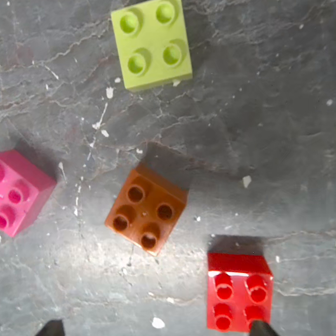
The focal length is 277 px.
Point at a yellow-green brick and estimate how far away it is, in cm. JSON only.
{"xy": [150, 41], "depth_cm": 12.3}
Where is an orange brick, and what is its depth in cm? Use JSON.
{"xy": [146, 209], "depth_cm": 13.9}
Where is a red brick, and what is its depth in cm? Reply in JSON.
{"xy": [239, 291], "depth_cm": 14.0}
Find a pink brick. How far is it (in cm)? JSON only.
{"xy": [10, 192], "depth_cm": 14.5}
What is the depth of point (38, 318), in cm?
18.3
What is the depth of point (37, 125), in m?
0.159
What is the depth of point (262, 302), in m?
0.135
